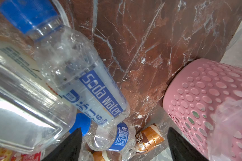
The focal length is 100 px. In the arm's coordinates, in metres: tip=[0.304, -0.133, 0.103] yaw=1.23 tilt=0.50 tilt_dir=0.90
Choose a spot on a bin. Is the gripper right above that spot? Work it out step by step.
Bin: pixel (208, 97)
Going straight down, the gripper lands at: (109, 105)
Gap right in the picture ≈ 0.195 m
Gap up in the picture ≈ -0.043 m (as if seen from straight overhead; perspective puts the point's pixel above the landing spot)
Picture right, in the arm's axes = (cos(yaw), sin(yaw)) = (cos(1.23), sin(1.23)) = (0.334, 0.942)
Picture up, in the arm's axes = (-sin(yaw), cos(yaw)) = (-0.942, 0.334)
Move = gap right × picture right + gap up × picture up = 0.195 × (0.334, 0.942) + (-0.043) × (-0.942, 0.334) = (0.106, 0.169) m
Goal = tip + move = (0.304, -0.133) + (0.106, 0.169) = (0.410, 0.036) m
Length of the move = √(0.106² + 0.169²) = 0.199 m
Lined up (within 0.02 m)? 0.199 ≥ 0.02, so no
